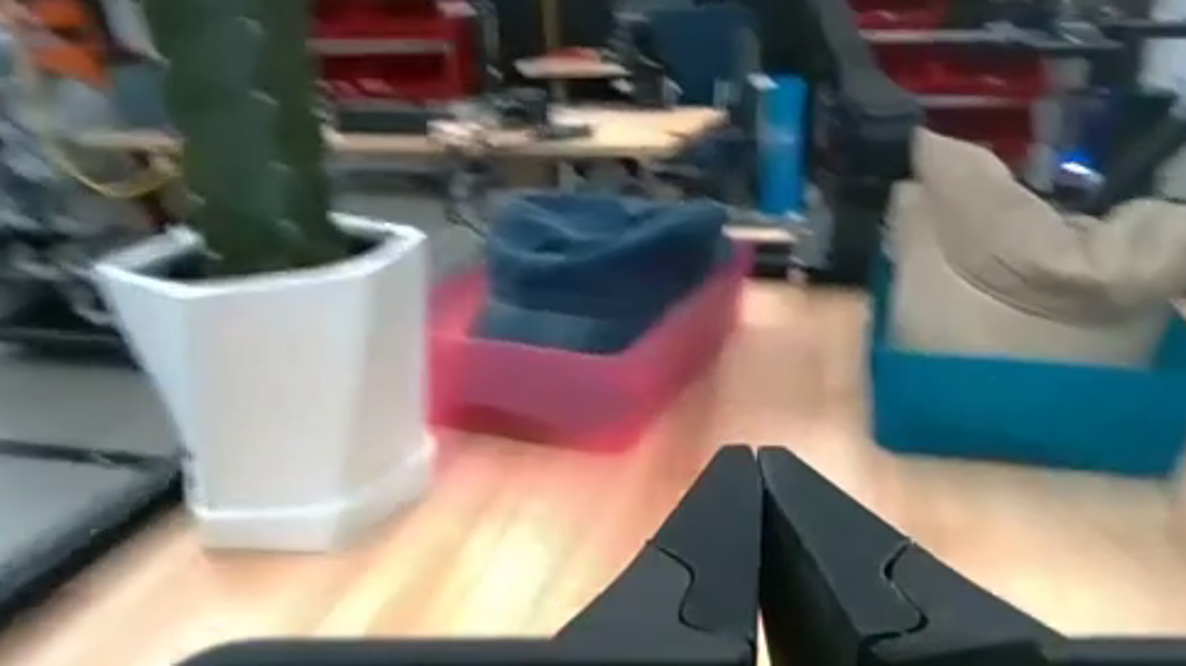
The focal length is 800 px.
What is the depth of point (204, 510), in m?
0.397
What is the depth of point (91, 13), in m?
2.529
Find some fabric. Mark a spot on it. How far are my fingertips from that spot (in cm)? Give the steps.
Where the fingertips would meet: at (758, 489), depth: about 11.0 cm
Fabric: at (599, 258), depth: about 51.5 cm
Ahead = object depth - fingertip depth = 51.5 - 11.0 = 40.5 cm
Right of the fingertips: about -6.6 cm
Down from the fingertips: about -7.9 cm
Straight-line distance = sqrt(ahead^2 + right^2 + down^2) = sqrt(40.5^2 + (-6.6)^2 + (-7.9)^2) = 41.8 cm
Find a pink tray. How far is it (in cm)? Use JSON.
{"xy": [545, 395], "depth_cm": 47.0}
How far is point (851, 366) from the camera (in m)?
0.564
